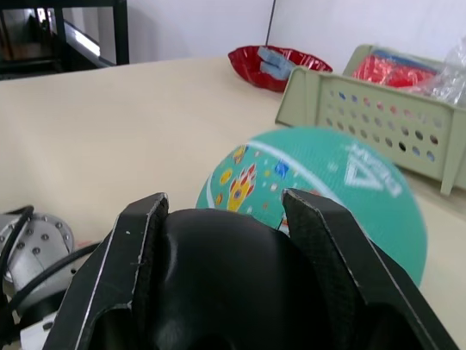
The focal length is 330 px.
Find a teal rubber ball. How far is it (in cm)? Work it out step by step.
Location: (323, 162)
Edges: (227, 155), (424, 224)
Apparent span = √((424 − 227)² + (224 − 155)²) = 209 px
Actual span ≈ 14.3 cm
Depth = focal length × actual span ÷ apparent span = 330 × 14.3 ÷ 209 = 22.6 cm
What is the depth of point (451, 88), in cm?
47.6
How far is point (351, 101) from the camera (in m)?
0.505
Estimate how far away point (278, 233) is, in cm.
8.5
